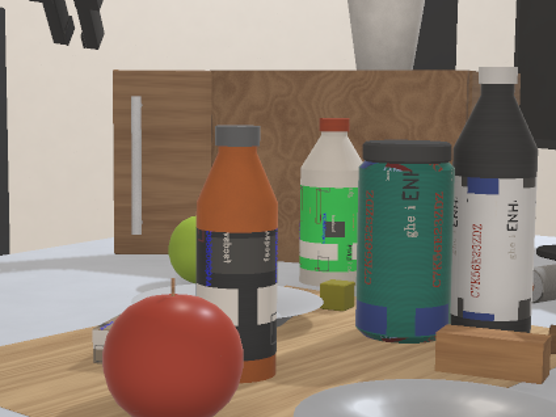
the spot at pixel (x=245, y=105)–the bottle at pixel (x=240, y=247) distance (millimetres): 530
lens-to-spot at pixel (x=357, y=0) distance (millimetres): 1239
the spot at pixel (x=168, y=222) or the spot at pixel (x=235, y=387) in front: spot at pixel (x=235, y=387)
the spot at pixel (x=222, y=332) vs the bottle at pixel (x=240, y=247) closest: spot at pixel (x=222, y=332)
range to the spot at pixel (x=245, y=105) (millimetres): 1217
